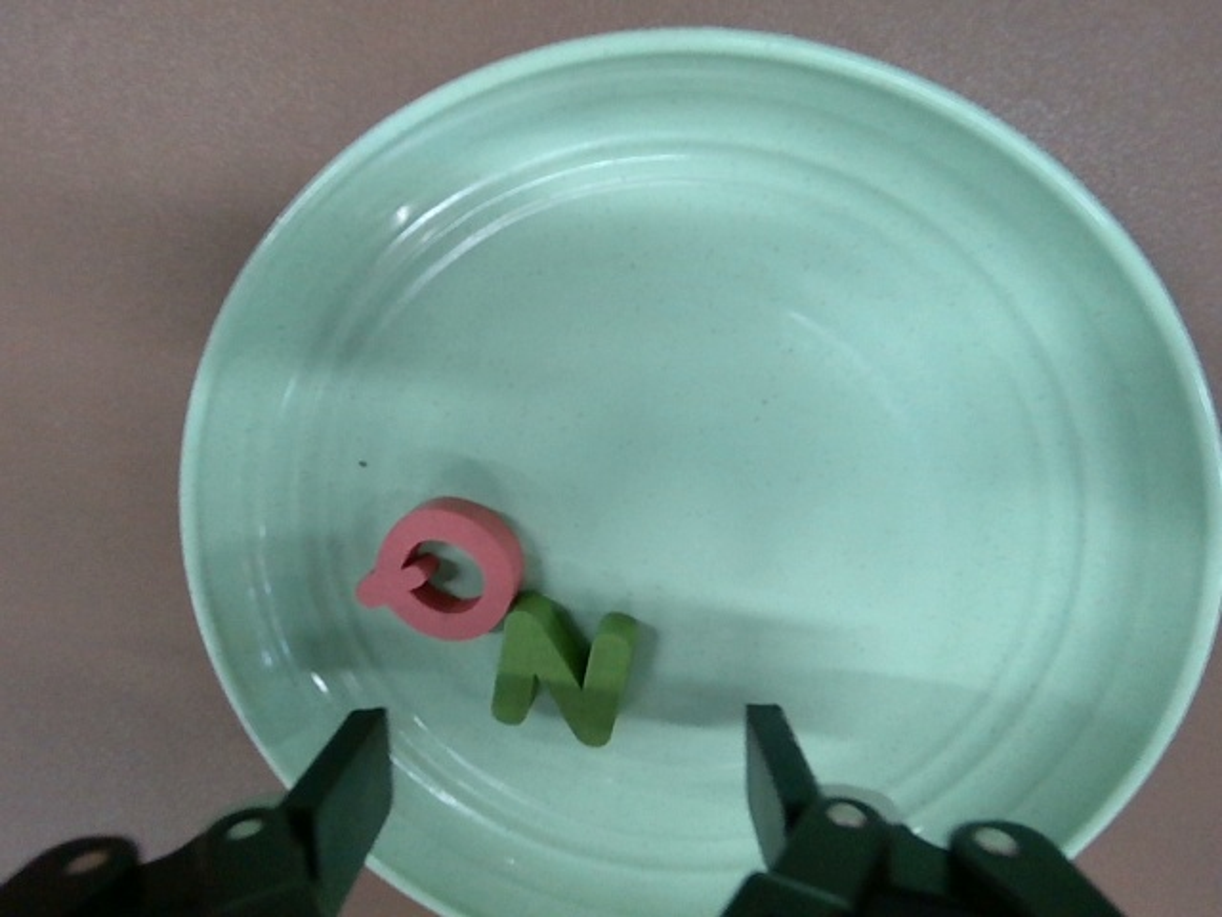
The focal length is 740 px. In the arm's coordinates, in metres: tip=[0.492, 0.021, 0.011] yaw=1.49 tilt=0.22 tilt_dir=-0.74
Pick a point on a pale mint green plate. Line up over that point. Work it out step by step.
Pale mint green plate: pixel (802, 344)
Going straight down, the gripper lands at: (571, 715)
Error right in the picture ≈ 0.048 m
Error up in the picture ≈ 0.084 m
Picture right, in the arm's axes = (cos(yaw), sin(yaw)) = (cos(1.49), sin(1.49)) = (0.081, 0.997)
Picture up, in the arm's axes = (-sin(yaw), cos(yaw)) = (-0.997, 0.081)
Move = error right × picture right + error up × picture up = 0.048 × (0.081, 0.997) + 0.084 × (-0.997, 0.081) = (-0.080, 0.055) m
Goal = tip + move = (0.492, 0.021) + (-0.080, 0.055) = (0.412, 0.076) m
Distance to move = √((-0.080)² + 0.055²) = 0.097 m
Lined up to begin with (within 0.02 m)? 0.097 ≥ 0.02, so no
